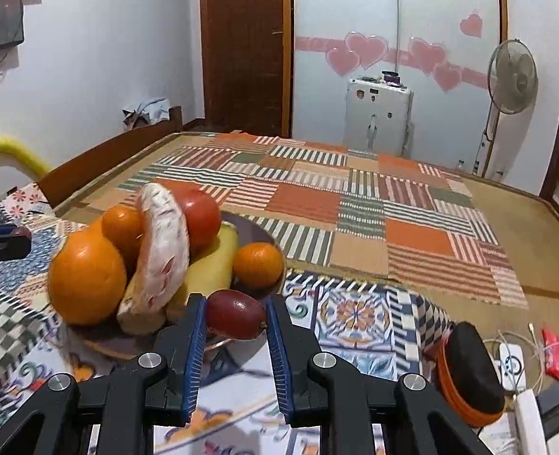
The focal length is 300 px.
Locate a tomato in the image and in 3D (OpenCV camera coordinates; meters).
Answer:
(200, 213), at (-0.057, -0.010, 0.210)

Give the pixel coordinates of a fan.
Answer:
[511,78]

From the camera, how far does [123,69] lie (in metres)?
1.61

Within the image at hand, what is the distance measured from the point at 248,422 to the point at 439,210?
2.835 ft

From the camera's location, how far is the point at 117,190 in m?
0.81

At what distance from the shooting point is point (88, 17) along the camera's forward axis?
1.14 metres

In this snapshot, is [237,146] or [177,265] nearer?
[177,265]

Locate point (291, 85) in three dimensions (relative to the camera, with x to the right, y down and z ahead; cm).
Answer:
(11.1, -96.9, 190.0)

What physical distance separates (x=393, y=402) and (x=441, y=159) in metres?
2.20

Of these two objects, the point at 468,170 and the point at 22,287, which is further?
the point at 468,170

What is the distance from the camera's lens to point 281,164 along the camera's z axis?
102.2 centimetres

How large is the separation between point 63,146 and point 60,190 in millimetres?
820

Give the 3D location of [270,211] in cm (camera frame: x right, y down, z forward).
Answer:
(-2.3, -4.0, 74.7)

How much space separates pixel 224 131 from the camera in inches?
110.01

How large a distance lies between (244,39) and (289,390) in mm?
2832

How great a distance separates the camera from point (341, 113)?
1.94 m

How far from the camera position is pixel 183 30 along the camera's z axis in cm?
218.2

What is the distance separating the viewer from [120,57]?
153.8 cm

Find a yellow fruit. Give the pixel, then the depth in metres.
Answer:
(210, 267), 0.208 metres

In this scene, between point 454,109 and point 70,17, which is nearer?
point 70,17
